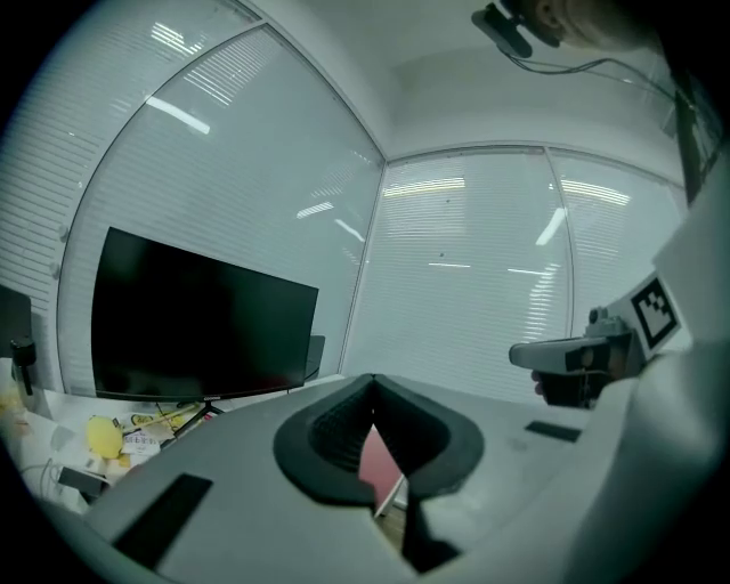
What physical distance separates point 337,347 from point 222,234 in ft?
2.553

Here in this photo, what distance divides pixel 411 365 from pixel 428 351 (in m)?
0.111

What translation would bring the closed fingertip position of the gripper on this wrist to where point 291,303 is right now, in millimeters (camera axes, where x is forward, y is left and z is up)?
(406, 242, 14)

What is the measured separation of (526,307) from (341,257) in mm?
924

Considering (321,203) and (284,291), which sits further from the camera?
(321,203)

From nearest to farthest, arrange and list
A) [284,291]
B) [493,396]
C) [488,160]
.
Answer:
[284,291] < [493,396] < [488,160]

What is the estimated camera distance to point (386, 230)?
1019mm

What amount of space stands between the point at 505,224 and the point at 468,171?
1.340ft

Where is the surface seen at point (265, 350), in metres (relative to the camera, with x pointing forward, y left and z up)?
(0.447, 0.294, -0.174)

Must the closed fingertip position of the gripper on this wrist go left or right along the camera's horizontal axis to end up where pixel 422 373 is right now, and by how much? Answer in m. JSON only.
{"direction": "right", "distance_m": 0.266}

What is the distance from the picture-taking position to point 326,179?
75.3 cm

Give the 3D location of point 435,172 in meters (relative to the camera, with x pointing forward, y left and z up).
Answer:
(0.914, -0.435, 0.746)

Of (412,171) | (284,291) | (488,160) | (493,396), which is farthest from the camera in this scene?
(412,171)

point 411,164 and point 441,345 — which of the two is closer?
point 441,345

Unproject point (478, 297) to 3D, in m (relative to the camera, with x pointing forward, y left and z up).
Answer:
(0.702, -0.512, -0.026)

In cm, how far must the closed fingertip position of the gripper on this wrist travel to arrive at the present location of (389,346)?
81.1

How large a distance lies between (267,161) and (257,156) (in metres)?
0.044

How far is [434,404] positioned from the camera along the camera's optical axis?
0.203 ft

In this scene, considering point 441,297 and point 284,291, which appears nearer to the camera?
point 284,291

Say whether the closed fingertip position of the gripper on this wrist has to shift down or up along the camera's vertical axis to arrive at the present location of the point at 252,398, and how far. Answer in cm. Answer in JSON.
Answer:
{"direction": "down", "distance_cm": 34.9}

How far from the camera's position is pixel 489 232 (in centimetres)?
71.3

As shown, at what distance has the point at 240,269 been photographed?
387 mm

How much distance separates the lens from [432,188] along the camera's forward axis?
0.904 m

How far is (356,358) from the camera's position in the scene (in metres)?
0.963

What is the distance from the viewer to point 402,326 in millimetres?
863

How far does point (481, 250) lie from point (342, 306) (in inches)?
30.71

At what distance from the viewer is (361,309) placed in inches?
39.74
